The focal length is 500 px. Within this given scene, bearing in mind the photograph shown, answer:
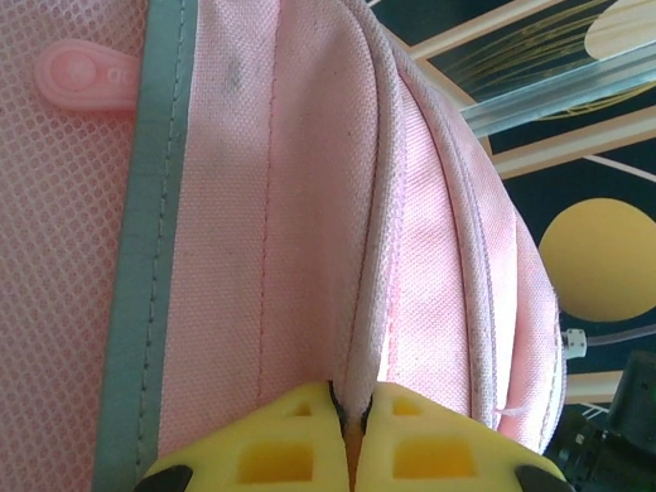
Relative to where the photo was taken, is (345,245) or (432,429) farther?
(345,245)

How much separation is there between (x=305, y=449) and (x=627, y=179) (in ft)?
2.51

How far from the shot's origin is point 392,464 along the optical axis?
0.07 m

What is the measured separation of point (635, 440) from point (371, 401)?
1.241ft

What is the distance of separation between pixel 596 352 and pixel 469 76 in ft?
1.42

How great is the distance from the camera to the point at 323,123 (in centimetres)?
10.7

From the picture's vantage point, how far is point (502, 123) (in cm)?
76.9

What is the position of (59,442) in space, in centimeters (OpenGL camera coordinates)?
(-4.8, -3.5, -9.1)

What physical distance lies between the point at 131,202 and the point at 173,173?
0.01m

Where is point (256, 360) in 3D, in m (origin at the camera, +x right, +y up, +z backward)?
(-0.015, -0.024, -0.104)

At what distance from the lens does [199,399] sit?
9.8 cm

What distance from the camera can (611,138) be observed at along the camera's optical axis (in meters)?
0.70

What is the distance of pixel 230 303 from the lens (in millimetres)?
104

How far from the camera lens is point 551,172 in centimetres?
74.6

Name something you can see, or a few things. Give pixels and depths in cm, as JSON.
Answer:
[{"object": "student bag", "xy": [278, 177], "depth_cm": 11.3}]

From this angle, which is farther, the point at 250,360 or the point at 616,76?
the point at 616,76

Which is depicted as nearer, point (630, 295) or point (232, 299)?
point (232, 299)

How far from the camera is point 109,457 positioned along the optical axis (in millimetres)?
88
